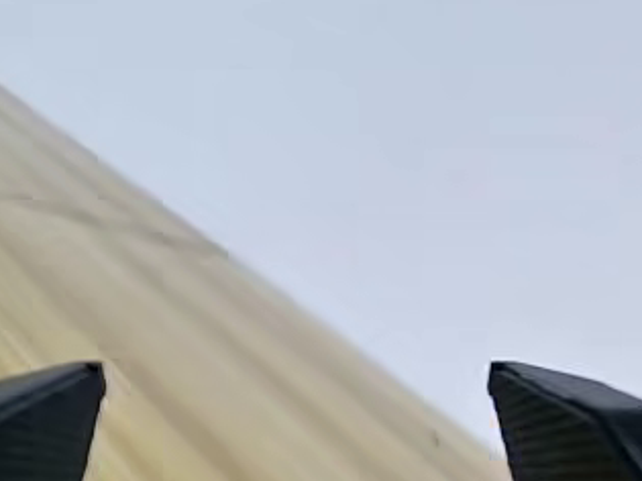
dist pixel (21, 420) to pixel (184, 225) (centimeters): 61.8
pixel (86, 439) z-depth (centimeters): 9.0
pixel (184, 225) z distance from camera (centimeters): 67.4
viewer distance to pixel (92, 390) (centimeters): 9.2
depth to pixel (21, 420) (centimeters): 6.7
d(pixel (86, 439), pixel (92, 390)) (centimeters): 0.8
